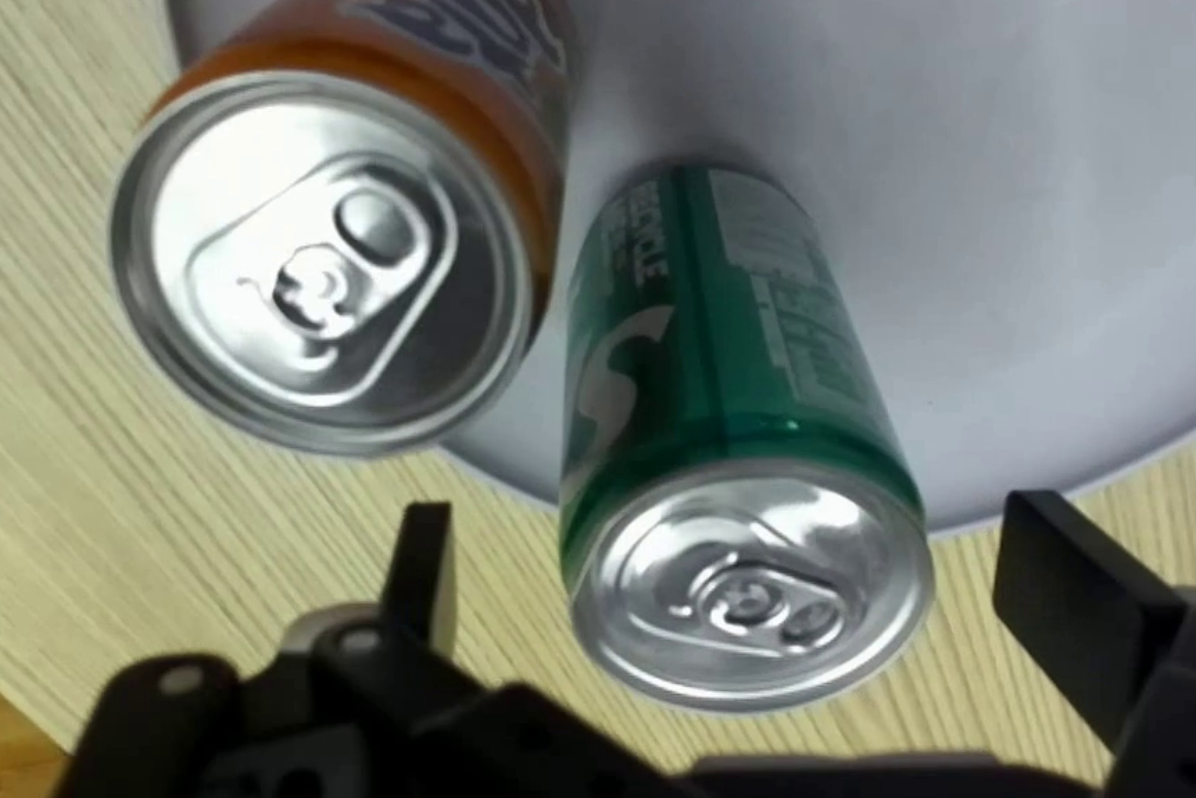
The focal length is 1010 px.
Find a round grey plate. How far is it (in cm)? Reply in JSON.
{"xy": [1056, 197], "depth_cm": 22.0}
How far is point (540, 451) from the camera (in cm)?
25.6
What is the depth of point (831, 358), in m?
0.160
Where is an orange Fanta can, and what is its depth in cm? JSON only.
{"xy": [473, 34], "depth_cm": 13.7}
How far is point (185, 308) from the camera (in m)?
0.130
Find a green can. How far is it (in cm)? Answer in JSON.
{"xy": [729, 337], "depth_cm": 15.9}
